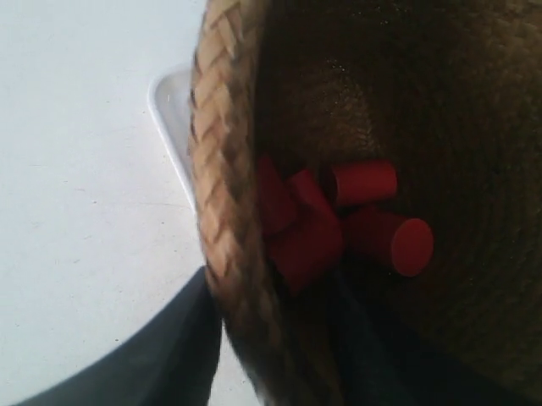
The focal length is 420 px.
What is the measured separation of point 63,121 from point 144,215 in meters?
0.095

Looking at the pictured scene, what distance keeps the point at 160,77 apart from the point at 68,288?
7.21 inches

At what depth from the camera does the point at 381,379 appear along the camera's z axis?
0.232 ft

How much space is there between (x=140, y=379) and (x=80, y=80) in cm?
32.1

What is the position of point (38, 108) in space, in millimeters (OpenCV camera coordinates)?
(-174, -57, 318)

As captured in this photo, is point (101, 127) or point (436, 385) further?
point (101, 127)

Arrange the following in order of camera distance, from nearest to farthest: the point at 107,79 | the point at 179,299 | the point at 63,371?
the point at 179,299
the point at 63,371
the point at 107,79

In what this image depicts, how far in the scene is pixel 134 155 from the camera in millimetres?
333

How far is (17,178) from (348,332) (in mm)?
286

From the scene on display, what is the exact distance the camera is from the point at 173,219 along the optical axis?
1.080ft

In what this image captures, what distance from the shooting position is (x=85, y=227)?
12.02 inches

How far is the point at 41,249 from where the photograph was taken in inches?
11.46

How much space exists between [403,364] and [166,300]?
265 millimetres

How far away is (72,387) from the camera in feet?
0.209

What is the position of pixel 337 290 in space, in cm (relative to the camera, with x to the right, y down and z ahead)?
(1.7, 2.7, 10.5)

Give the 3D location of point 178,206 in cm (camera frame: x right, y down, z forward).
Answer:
(-7.3, 1.8, 33.4)

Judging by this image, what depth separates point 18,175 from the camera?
30.0 centimetres

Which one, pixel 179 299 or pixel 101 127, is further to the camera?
pixel 101 127

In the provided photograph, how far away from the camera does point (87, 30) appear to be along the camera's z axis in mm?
351

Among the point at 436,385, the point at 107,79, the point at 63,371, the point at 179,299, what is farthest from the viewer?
the point at 107,79

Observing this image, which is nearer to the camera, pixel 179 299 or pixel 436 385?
pixel 436 385

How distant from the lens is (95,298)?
29.4 centimetres
